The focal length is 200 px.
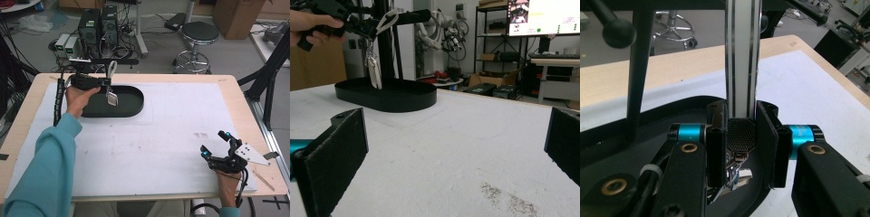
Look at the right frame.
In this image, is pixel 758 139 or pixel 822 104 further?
pixel 822 104

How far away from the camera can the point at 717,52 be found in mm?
433

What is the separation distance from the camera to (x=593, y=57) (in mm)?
1132

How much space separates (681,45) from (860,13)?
435.3 centimetres

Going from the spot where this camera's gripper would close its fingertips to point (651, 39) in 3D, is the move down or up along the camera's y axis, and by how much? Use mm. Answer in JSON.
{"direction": "up", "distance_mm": 52}

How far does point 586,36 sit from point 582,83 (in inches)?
48.11

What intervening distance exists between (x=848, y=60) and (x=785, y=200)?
2030 mm

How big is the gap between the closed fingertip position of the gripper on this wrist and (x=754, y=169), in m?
0.163

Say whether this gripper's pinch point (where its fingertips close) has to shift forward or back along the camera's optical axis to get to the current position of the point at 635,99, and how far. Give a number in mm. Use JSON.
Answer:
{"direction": "forward", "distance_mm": 54}

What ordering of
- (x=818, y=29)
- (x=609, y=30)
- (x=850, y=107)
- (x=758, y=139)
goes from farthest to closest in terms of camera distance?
(x=818, y=29) → (x=850, y=107) → (x=758, y=139) → (x=609, y=30)

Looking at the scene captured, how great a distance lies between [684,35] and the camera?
1.493m

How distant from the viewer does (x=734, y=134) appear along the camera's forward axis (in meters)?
0.091

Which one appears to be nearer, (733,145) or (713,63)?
(733,145)

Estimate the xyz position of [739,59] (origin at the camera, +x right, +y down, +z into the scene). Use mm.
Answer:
(6, -21, 83)

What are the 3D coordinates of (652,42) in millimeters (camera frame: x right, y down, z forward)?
(-494, -457, 1336)

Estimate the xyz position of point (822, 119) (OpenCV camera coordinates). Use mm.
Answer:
(192, 22, 390)

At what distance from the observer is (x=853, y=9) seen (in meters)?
4.189

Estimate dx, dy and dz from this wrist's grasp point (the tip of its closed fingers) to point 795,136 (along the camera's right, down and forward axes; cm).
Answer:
(2.0, 0.3, -3.8)

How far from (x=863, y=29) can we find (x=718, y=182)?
4.375 meters

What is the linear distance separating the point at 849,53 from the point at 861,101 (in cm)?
161.0

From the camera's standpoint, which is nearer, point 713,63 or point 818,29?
point 713,63

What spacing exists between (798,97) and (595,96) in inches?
14.14

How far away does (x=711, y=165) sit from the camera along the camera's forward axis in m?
0.076

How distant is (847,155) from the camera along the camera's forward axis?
0.352 metres

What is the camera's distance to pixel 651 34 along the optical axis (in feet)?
0.398

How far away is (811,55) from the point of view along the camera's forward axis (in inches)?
24.01

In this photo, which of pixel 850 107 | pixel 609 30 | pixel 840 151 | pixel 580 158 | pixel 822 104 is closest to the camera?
pixel 609 30
